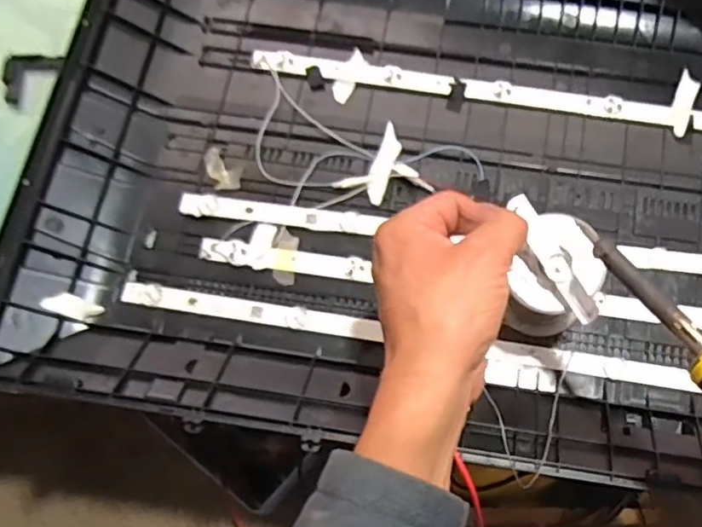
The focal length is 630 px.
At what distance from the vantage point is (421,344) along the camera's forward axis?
0.941ft

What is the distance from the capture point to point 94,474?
68.8 cm

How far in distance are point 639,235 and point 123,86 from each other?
397 millimetres

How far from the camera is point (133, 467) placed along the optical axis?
0.678 m

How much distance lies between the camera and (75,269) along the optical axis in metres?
0.465

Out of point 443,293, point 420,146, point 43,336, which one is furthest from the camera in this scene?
point 420,146

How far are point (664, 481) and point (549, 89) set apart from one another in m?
0.303

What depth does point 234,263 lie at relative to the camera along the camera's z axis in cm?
46.5

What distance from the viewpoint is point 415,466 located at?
279mm

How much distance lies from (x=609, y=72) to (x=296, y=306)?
30.3cm

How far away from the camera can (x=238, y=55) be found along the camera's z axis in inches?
21.37

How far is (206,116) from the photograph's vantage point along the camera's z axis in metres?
0.523

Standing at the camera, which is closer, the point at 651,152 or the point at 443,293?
the point at 443,293

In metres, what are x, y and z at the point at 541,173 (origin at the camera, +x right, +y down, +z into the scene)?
(0.145, -0.065, 0.470)

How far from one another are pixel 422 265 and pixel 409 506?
0.115 m

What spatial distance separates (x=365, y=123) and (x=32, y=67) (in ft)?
0.855

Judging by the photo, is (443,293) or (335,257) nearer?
(443,293)

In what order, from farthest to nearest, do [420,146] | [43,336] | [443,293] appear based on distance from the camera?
[420,146]
[43,336]
[443,293]

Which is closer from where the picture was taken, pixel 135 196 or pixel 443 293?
pixel 443 293

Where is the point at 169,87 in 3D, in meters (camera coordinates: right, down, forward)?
(-0.133, -0.129, 0.530)

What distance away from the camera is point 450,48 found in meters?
0.521

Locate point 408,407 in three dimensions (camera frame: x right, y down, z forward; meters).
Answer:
(0.028, 0.067, 0.281)

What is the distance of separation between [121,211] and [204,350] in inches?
4.93
